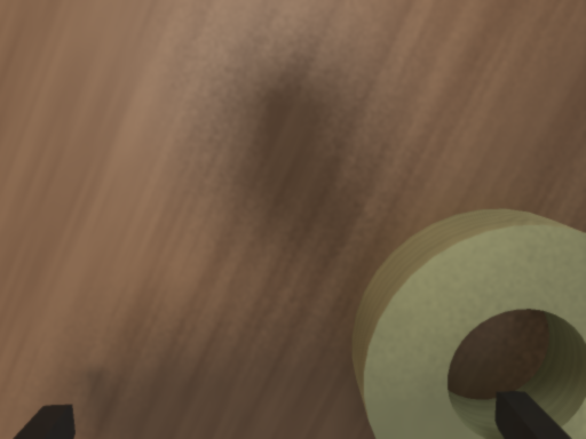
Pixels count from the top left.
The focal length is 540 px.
Is the spot at (166, 180) less than 2.7 inches from the camera?
=> No.
What is the true 3D distance from the spot at (166, 180) to the spot at (552, 154), in inches? Number only.
=> 3.6
distance from the spot at (357, 149) to the spot at (66, 149), in inches? Number only.
=> 2.6
Distance of the spot at (345, 333) from the lens, in inches? Number only.
=> 5.4
Checking: how far is the spot at (66, 149) from my camera right now, in inches? Number only.
=> 4.9
Estimate how far the spot at (345, 333) lies from the spot at (13, 292) in the physical scene. Report lengths in inches. Number only.
=> 3.2
Depth reading at the spot at (489, 162), in inches? Number only.
=> 5.1
